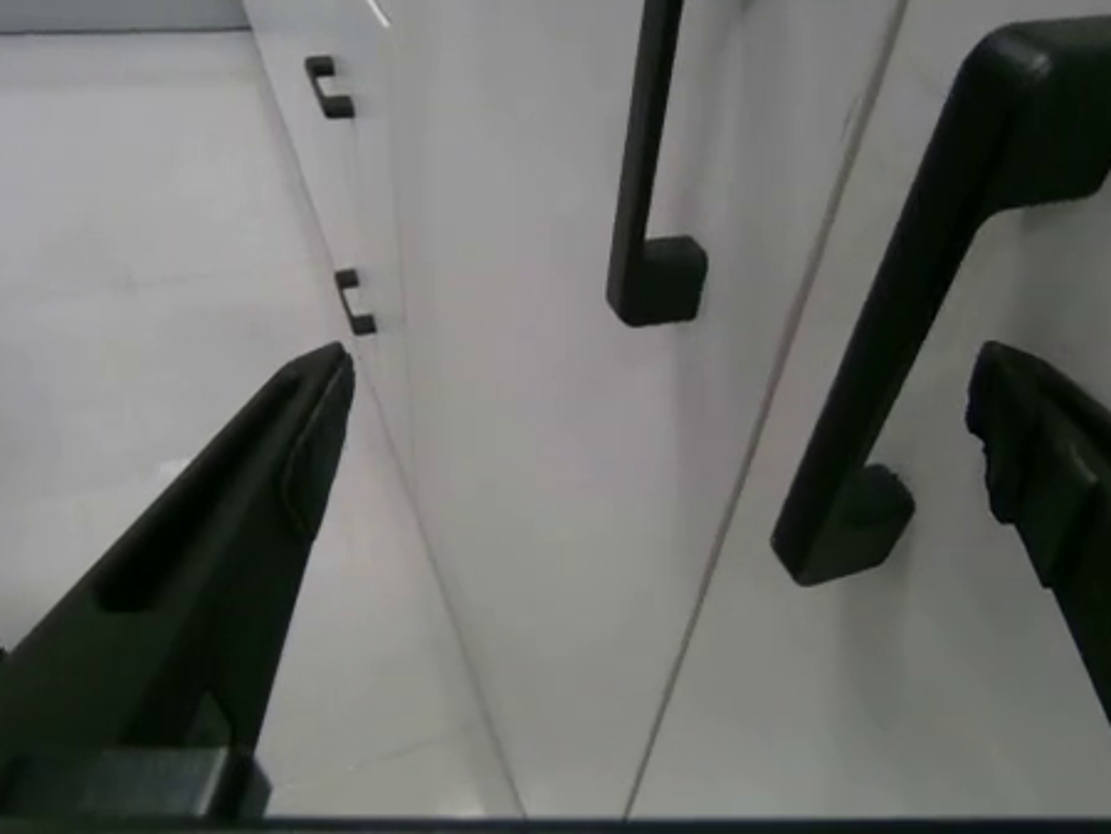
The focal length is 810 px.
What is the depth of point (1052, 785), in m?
0.13
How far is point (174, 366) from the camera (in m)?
1.01
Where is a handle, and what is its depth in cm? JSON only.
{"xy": [1062, 77], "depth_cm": 9.0}
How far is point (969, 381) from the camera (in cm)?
12.4
